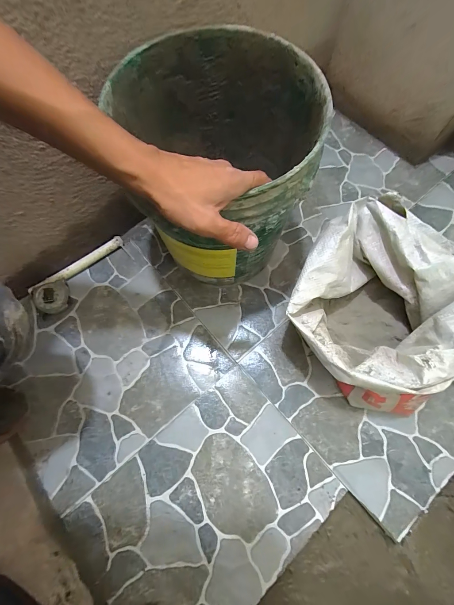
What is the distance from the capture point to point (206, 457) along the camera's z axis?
50.6cm

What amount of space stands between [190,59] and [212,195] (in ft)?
1.05

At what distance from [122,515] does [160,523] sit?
68mm

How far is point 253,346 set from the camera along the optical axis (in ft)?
1.91

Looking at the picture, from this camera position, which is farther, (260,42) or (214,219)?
(260,42)

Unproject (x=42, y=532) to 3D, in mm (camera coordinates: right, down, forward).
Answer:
(-304, 380, 452)

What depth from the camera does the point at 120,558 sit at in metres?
0.46

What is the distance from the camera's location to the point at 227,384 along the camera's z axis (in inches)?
21.82

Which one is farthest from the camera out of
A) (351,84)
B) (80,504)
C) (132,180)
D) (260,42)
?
(351,84)

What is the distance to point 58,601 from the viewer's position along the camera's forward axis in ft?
1.34

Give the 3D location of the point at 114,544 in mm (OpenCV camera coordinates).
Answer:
(-188, 404, 457)

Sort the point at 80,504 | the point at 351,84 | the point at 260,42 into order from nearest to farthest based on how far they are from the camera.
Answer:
the point at 260,42, the point at 80,504, the point at 351,84

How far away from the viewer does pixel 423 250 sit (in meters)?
0.44

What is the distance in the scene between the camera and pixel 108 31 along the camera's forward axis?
387 mm

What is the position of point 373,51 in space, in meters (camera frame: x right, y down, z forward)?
(0.349, -0.598, 0.652)

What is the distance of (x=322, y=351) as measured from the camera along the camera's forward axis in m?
0.41

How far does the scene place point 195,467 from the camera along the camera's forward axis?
0.50 metres

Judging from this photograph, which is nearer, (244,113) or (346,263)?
(346,263)

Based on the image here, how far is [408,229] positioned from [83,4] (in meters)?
0.56

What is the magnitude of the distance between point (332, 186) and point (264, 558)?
2.593 ft

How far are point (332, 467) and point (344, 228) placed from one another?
1.400 feet

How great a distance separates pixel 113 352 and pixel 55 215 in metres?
0.29

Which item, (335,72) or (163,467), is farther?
(335,72)
